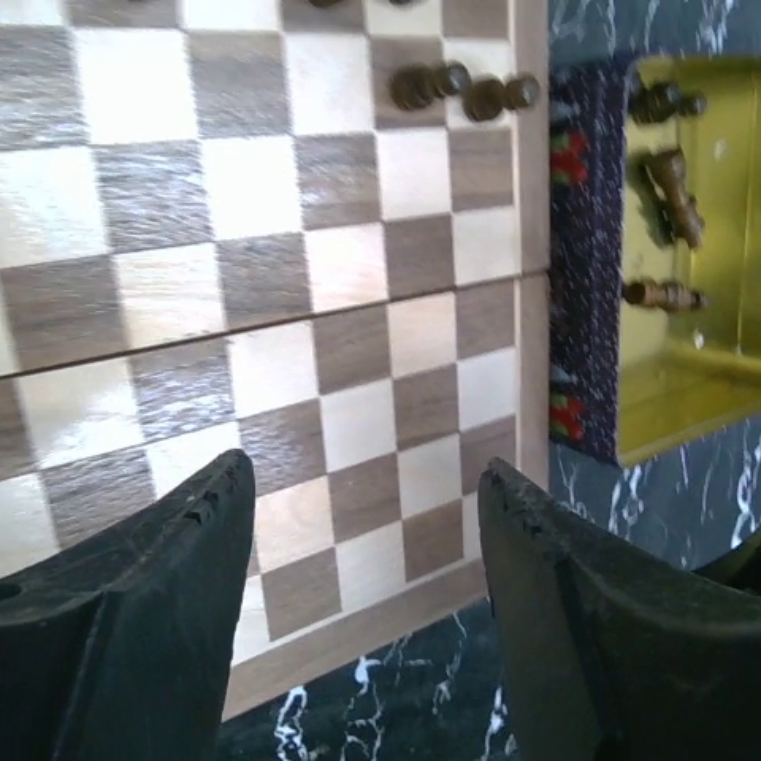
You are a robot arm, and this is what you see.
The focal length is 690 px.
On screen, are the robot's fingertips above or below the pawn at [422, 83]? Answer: Below
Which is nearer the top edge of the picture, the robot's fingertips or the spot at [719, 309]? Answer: The spot at [719, 309]
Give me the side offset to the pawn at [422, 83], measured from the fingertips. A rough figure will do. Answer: Right: 2 centimetres
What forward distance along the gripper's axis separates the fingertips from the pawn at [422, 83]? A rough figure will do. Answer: Around 13 centimetres
